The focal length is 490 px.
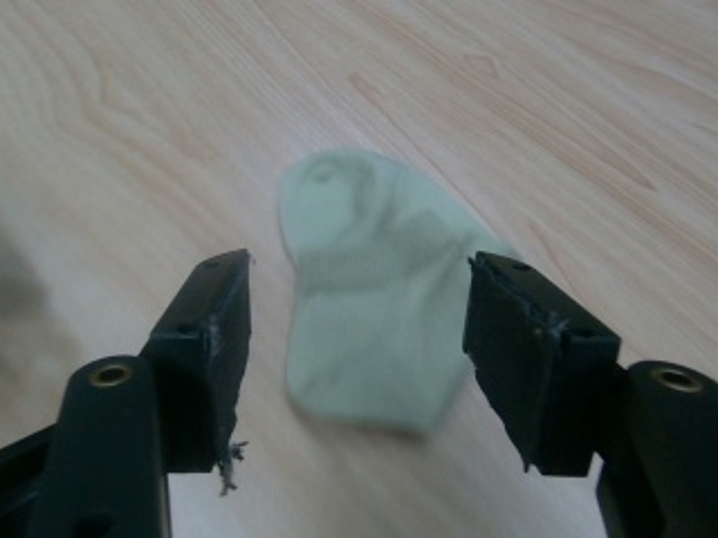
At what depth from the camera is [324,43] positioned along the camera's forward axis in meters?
0.26

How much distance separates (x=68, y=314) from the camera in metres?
0.19

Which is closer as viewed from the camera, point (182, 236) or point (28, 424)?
point (28, 424)

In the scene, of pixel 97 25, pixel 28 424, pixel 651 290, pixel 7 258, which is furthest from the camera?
pixel 97 25

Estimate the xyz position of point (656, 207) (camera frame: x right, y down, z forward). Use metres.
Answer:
(0.133, -0.028, 0.234)

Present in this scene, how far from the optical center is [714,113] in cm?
26.0

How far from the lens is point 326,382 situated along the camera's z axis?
7.32 inches

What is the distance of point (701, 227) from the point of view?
9.10 inches

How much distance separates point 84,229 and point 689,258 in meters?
0.26

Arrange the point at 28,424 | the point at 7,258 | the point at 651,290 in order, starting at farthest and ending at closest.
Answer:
1. the point at 651,290
2. the point at 7,258
3. the point at 28,424

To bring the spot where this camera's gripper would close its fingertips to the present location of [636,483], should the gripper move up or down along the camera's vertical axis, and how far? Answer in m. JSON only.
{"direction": "down", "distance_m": 0.020}

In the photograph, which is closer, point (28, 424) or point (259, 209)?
point (28, 424)

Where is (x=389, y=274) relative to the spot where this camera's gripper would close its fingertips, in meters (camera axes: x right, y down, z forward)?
(0.015, -0.006, 0.095)

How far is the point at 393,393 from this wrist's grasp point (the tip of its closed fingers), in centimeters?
7.8

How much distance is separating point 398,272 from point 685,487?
155mm

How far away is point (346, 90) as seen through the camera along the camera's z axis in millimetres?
247

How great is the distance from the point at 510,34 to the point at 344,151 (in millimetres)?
121

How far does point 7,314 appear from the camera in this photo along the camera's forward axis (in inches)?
7.34

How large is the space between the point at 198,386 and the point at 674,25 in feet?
1.07

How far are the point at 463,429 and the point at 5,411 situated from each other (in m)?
0.17

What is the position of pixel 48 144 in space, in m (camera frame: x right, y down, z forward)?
(-0.150, -0.060, 0.220)

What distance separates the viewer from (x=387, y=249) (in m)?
0.21

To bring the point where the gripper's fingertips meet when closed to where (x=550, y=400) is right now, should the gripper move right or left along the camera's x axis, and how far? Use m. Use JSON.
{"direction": "right", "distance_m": 0.031}

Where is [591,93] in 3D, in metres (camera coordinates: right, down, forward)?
(0.117, -0.089, 0.259)

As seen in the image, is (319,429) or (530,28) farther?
(530,28)

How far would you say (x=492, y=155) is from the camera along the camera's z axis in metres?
0.24

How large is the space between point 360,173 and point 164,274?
0.322 feet
